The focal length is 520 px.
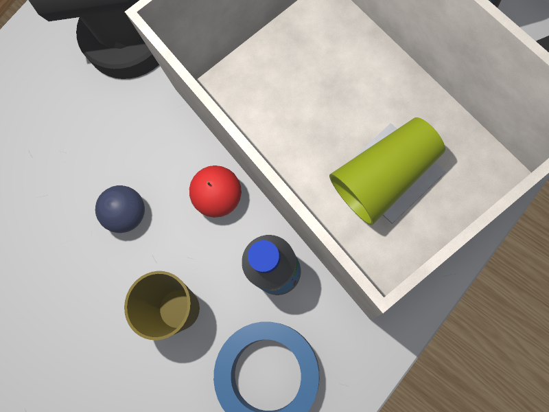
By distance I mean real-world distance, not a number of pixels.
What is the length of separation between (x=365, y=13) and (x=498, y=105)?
21.8 cm

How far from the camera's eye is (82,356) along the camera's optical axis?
0.613 metres

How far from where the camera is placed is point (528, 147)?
57.1cm

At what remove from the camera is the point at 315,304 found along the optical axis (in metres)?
0.596

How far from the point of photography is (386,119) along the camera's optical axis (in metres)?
0.636

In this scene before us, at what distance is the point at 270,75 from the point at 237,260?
0.788 ft

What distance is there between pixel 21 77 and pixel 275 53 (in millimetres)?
351

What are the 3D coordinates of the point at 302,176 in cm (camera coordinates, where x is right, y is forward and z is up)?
(3.4, 63.1, 3.5)

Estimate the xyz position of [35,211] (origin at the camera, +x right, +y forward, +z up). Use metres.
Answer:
(-0.305, 0.665, -0.007)

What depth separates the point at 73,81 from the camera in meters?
0.706

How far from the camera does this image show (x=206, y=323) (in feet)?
1.984

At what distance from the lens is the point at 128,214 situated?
59.9 cm

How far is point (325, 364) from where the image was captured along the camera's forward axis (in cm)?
57.8

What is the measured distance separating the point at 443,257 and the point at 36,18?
2.118ft

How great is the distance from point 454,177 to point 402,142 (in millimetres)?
95

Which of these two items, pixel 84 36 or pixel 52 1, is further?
pixel 84 36

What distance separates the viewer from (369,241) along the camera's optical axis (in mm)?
603

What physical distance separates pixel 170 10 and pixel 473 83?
337 mm

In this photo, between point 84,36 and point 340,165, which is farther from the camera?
point 84,36

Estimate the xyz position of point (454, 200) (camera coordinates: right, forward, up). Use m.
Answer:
(0.208, 0.603, 0.007)
